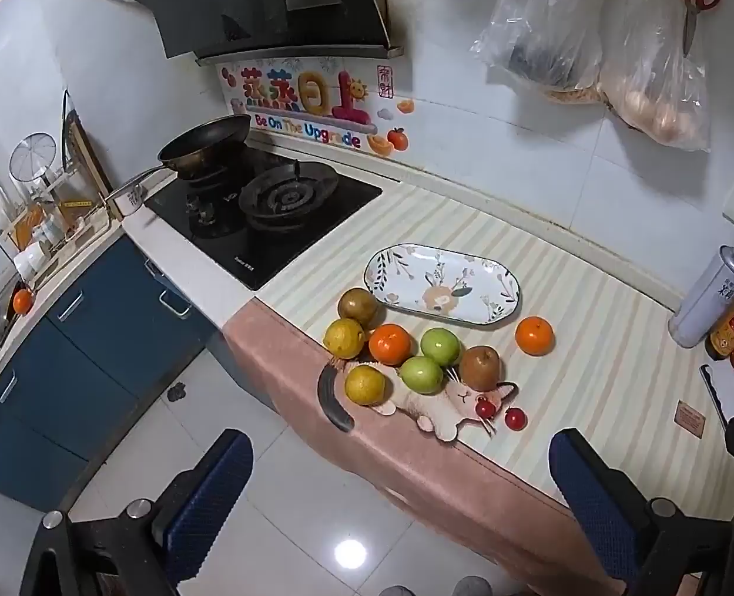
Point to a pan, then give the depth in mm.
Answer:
(210, 147), 885 mm

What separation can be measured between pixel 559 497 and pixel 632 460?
14.2cm

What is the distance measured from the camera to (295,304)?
0.667m

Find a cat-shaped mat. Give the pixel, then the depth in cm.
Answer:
[451,406], 50.7 cm

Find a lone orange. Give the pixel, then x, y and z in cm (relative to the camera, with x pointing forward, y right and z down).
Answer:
(534, 336), at (52.0, 26.2, 5.8)

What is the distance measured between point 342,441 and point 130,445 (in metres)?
1.380

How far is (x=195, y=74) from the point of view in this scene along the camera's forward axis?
101.9 cm

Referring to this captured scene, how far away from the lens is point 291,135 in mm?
1086

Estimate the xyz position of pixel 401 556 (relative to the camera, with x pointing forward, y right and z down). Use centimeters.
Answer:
(96.7, 9.5, 85.3)

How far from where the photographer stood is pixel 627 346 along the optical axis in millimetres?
527

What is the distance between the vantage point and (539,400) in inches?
19.40

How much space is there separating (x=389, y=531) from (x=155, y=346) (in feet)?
3.856

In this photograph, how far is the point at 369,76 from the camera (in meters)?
0.739

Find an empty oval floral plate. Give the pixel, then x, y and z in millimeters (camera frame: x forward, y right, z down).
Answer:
[443,285], at (650, 139, -23)

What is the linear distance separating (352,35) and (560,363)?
0.731 m

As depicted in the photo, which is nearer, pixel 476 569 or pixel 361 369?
pixel 361 369

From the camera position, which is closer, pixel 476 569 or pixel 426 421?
pixel 426 421

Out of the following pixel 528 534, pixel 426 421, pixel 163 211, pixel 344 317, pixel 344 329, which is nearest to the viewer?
pixel 528 534

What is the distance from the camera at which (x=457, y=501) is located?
416mm

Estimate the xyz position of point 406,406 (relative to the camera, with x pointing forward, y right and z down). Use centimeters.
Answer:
(51.5, 5.8, 16.1)

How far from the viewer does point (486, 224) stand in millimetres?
763
